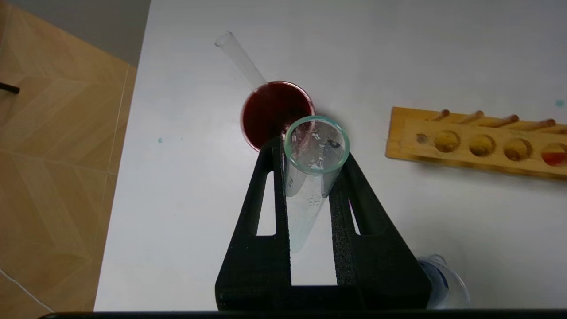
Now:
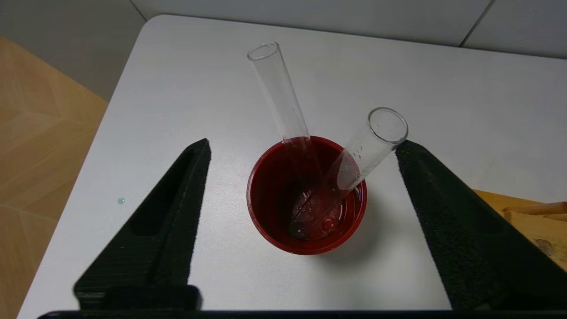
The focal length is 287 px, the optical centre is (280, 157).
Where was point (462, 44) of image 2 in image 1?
out of view
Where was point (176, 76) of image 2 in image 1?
[184, 41]
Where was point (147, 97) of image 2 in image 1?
[165, 61]
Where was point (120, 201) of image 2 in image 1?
[159, 140]
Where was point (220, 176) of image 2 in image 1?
[227, 116]
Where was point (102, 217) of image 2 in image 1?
[150, 153]
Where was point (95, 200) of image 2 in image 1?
[142, 141]
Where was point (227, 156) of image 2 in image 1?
[230, 100]
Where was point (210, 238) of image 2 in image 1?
[224, 159]
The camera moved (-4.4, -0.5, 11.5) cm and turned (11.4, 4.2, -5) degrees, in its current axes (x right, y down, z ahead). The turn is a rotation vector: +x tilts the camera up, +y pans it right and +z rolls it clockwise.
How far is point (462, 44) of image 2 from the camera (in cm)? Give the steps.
Match in image 1: out of view, so can't triangulate
Depth by eye ≈ 31.2 cm
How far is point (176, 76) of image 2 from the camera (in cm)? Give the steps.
Match in image 1: (184, 41)
Lens distortion: small
Corrected for the turn = (184, 41) rotated by (-11.4, -4.2, 5) degrees = (174, 93)
Parallax in y = 93 − 76 = 17 px
Pixels from centre = 93 − 157 = -64 px
Depth = (focal length × move down − pixels from centre × move ahead) / parallax = (287 × (-0.5) − (-64) × 11.5) / 17 = (-143.5 − (-736)) / 17 = 592.5 / 17 = 34.9 cm
